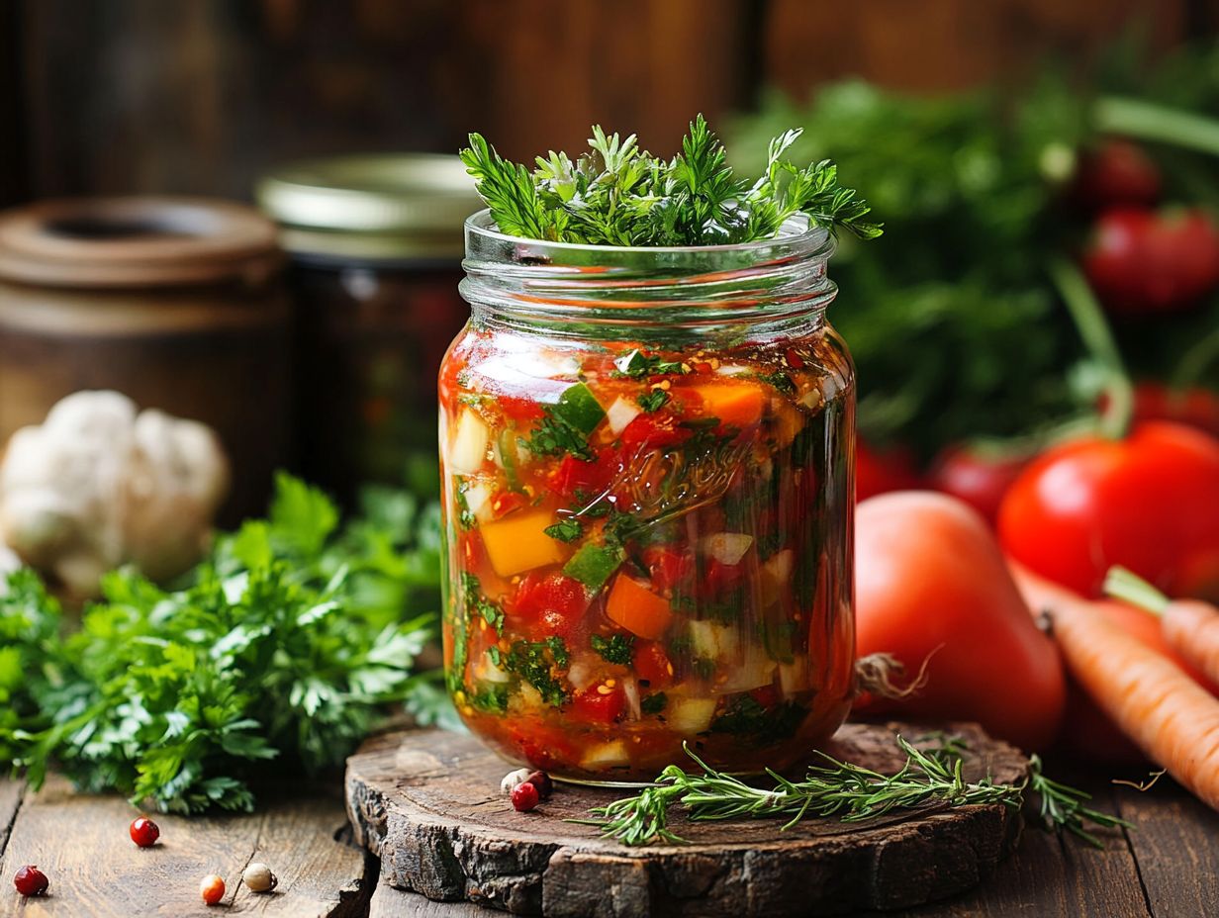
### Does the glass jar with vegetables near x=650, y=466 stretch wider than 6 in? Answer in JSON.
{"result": false}

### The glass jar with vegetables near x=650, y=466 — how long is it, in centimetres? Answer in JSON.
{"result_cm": 13.8}

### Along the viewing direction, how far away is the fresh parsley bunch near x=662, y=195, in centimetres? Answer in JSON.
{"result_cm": 54.0}

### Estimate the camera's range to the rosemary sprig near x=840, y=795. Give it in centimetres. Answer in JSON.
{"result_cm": 54.4}

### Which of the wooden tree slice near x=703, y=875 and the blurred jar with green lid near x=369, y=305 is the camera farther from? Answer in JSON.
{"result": "blurred jar with green lid"}

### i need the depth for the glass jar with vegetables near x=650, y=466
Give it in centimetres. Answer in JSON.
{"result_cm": 52.7}

